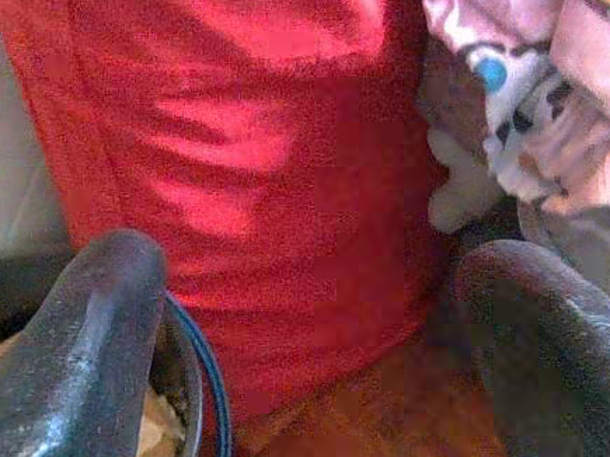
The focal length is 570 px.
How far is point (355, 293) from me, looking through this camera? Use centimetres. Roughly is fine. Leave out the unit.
62
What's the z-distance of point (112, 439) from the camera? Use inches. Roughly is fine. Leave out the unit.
3
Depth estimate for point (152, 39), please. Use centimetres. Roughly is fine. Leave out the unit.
31
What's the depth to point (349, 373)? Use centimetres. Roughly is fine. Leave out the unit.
73
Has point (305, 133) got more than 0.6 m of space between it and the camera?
no
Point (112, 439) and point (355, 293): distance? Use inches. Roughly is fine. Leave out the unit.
22
